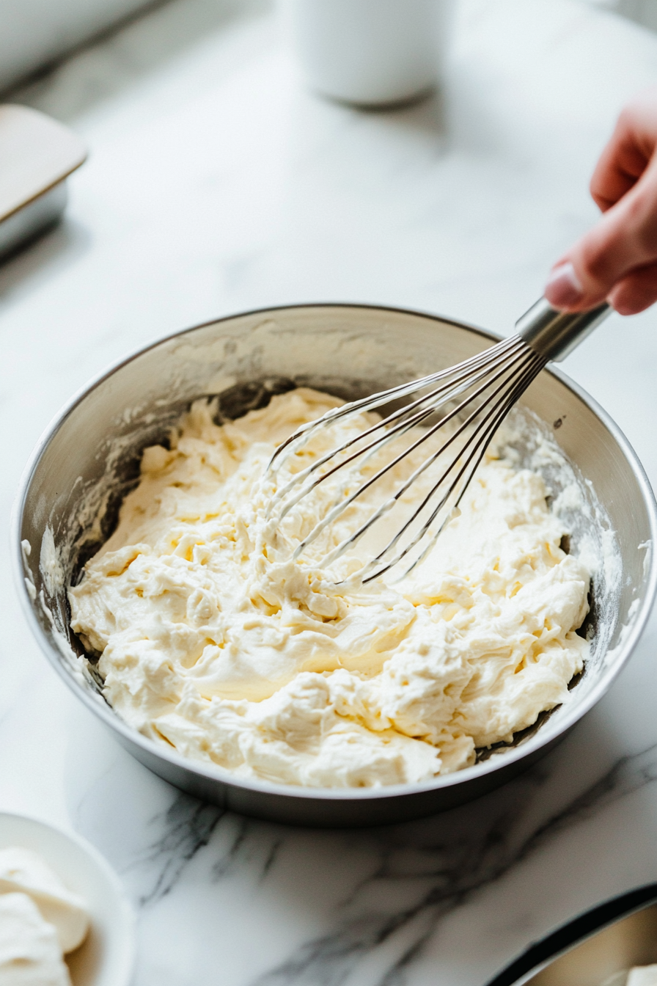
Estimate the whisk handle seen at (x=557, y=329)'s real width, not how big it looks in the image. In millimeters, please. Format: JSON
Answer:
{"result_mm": 23}
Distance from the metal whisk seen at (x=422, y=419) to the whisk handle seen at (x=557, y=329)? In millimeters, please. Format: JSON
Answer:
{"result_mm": 66}
